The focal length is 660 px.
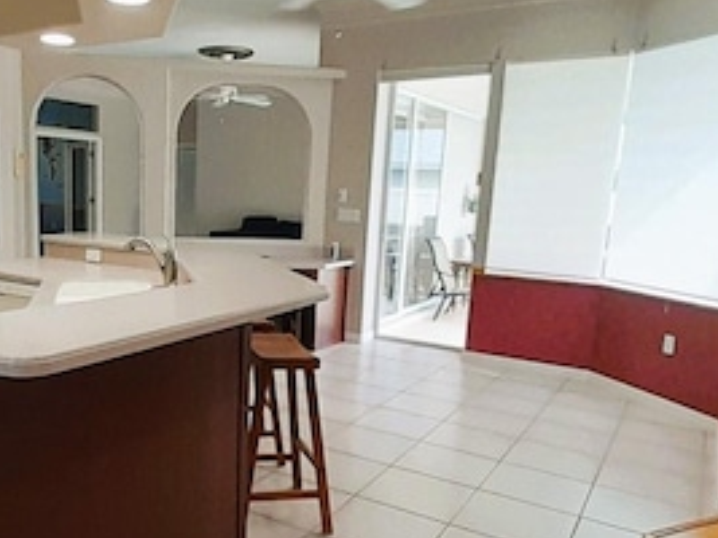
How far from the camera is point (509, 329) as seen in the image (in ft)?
18.6

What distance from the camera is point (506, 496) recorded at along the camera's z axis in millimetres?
3352

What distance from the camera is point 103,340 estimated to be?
137 centimetres

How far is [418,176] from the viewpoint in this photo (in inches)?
265

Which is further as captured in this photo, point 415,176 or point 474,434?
point 415,176

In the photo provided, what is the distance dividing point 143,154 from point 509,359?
11.4 ft

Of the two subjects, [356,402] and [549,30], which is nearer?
[356,402]

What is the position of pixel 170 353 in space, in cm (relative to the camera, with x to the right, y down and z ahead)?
(-57, 25, 187)

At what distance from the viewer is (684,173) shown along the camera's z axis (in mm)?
4712

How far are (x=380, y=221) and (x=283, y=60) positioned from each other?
4103 mm

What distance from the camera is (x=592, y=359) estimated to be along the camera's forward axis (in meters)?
5.46

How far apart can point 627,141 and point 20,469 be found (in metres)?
4.69

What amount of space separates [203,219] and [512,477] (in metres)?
6.58

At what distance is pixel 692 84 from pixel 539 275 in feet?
5.21

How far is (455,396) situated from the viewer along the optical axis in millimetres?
4803

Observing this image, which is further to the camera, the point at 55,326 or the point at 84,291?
the point at 84,291

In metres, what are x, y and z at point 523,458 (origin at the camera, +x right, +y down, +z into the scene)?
(0.79, 1.01, 3.85)

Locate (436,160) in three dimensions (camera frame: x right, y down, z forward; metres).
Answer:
(0.67, -1.10, 7.15)

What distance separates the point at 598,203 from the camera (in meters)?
5.30

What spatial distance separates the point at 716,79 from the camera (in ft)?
14.8

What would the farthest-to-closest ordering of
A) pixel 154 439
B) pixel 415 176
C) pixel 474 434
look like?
pixel 415 176
pixel 474 434
pixel 154 439

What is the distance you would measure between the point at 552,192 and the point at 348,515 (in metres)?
3.28

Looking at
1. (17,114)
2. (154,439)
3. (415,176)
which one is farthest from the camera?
(415,176)
